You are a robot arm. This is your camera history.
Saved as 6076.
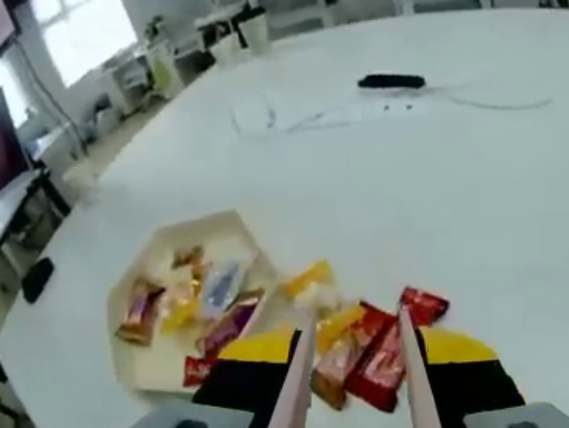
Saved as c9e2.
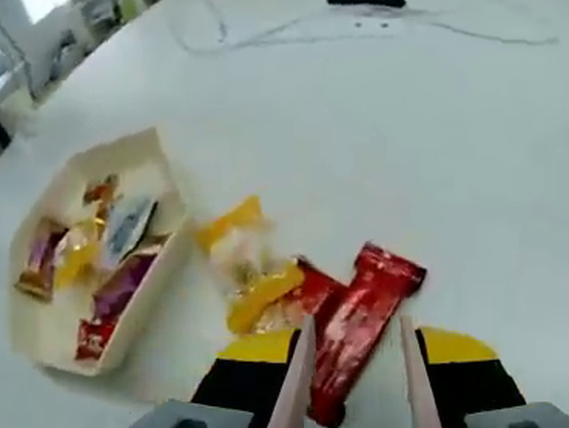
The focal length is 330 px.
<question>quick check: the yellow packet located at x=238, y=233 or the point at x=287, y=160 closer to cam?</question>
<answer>The yellow packet located at x=238, y=233.</answer>
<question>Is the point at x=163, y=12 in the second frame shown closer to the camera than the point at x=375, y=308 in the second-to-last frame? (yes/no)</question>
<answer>No.</answer>
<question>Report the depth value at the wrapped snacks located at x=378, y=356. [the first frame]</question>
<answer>206 mm.</answer>
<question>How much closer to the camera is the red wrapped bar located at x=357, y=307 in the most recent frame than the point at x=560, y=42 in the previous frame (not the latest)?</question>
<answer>265 mm.</answer>
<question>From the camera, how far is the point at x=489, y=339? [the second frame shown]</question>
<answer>131 mm.</answer>
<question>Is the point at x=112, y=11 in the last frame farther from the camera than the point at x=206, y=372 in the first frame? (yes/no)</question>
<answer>Yes.</answer>
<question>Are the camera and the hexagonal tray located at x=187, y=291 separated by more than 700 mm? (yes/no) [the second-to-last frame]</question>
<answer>No.</answer>
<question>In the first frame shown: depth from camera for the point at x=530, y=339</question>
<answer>170 mm.</answer>
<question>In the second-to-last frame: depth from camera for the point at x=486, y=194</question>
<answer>271 mm.</answer>
